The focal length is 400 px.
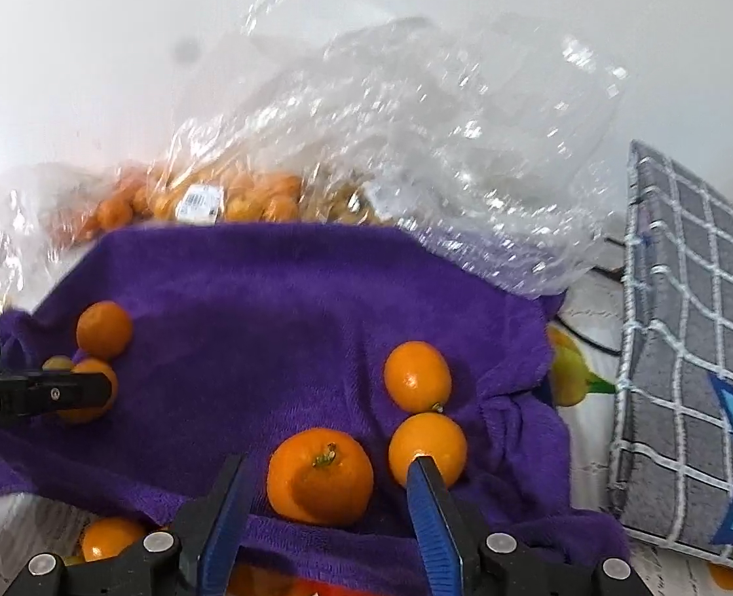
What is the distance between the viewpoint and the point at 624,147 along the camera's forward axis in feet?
1.16

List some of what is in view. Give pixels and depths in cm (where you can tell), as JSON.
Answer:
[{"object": "stemmed mandarin", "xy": [320, 477], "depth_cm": 13.3}, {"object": "grey checked pouch", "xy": [715, 323]}, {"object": "smaller orange", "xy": [430, 445], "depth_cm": 15.0}]

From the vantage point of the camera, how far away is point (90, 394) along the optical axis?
0.531 feet

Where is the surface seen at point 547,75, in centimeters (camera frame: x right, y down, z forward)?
(11.3, -14.1, 20.4)

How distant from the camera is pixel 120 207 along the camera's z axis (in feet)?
1.23

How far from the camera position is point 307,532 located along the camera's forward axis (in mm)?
118

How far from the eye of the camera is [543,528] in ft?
0.38

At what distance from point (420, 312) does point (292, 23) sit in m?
0.31

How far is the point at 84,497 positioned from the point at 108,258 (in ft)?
0.71

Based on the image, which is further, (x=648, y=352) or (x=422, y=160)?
(x=422, y=160)

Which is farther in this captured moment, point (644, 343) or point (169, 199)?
point (169, 199)

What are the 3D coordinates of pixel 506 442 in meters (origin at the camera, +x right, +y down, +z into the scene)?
(0.067, 0.066, 0.174)

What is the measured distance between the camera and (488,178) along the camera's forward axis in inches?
10.62

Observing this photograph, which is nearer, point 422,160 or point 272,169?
point 422,160

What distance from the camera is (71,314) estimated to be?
0.25 m

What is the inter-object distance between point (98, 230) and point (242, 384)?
30.0 centimetres

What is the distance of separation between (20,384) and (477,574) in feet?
0.52

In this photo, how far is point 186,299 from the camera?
271 mm
